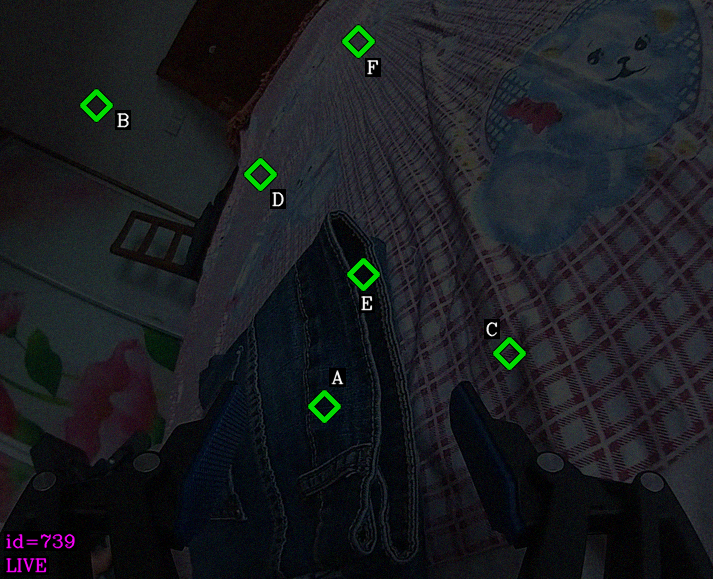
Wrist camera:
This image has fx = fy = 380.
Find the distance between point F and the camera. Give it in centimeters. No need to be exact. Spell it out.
Sixty-two centimetres
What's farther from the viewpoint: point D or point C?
Point D
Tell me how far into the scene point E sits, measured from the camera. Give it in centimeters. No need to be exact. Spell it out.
Nineteen centimetres
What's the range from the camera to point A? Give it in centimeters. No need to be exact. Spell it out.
Eighteen centimetres
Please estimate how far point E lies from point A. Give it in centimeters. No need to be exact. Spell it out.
Seven centimetres
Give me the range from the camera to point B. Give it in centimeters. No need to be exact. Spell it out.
One hundred sixty-two centimetres
